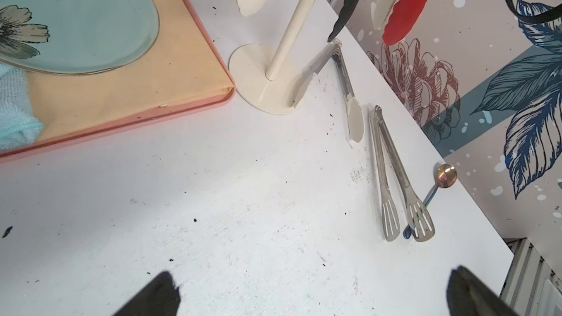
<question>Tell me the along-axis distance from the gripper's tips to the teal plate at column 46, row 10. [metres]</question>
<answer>0.303 metres</answer>
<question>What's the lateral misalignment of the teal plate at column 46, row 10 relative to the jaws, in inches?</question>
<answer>left: 12.6 inches</answer>
